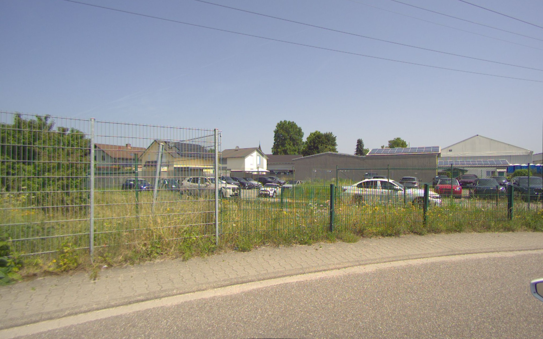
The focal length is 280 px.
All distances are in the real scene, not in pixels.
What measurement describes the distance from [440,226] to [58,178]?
1114 cm

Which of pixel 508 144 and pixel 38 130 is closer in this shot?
pixel 38 130

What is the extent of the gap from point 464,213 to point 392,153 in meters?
38.0

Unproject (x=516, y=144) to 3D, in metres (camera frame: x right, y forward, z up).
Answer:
(57.19, 65.54, 6.10)

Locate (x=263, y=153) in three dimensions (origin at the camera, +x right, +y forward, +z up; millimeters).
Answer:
(-2414, 67798, 4256)

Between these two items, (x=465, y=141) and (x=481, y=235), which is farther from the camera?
(x=465, y=141)

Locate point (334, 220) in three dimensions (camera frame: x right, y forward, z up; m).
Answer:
(1.34, 6.16, -1.04)

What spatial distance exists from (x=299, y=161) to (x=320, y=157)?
165 inches

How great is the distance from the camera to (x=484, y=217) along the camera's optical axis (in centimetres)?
714

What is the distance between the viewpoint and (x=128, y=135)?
4.40m

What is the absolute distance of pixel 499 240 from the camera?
583cm

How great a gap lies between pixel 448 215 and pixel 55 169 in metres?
11.6

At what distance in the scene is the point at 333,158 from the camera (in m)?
48.5

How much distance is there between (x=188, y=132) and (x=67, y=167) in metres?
6.74

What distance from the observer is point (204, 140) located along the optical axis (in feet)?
16.4

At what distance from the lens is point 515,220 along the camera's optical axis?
6879mm

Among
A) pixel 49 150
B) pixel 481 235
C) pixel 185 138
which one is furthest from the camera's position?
pixel 49 150

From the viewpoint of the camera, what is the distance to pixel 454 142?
235 ft

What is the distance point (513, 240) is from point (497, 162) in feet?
210

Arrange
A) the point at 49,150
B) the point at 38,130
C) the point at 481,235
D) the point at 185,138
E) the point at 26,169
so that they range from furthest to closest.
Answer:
the point at 38,130, the point at 49,150, the point at 26,169, the point at 481,235, the point at 185,138

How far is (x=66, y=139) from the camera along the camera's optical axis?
10.8 meters

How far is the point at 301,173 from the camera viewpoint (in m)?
51.7

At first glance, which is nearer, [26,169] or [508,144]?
[26,169]
